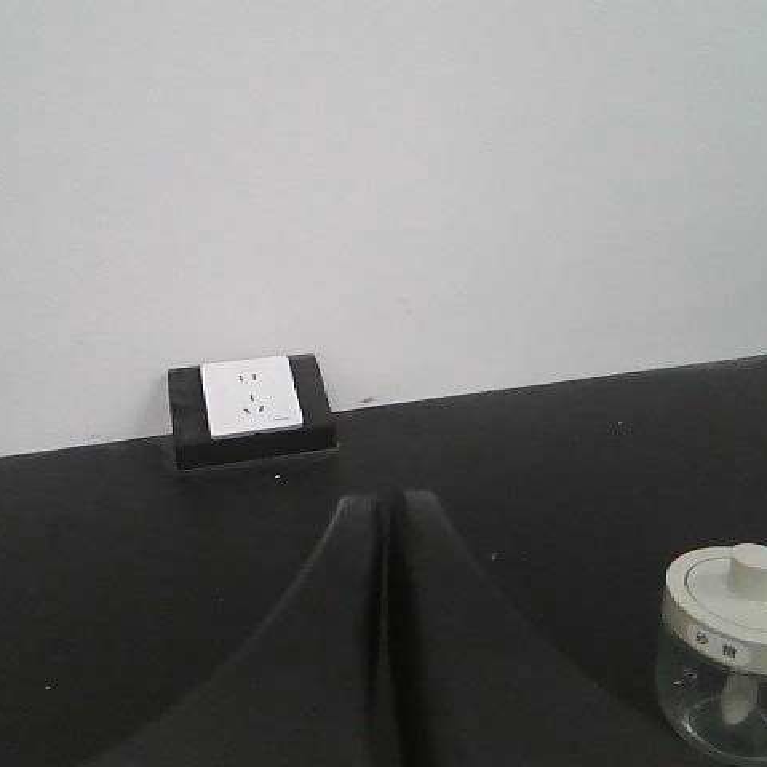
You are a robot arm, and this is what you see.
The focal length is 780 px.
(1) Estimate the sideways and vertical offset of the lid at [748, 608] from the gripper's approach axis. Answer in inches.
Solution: 6.8 in right; 7.1 in down
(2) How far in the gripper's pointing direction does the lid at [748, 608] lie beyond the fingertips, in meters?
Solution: 0.200 m
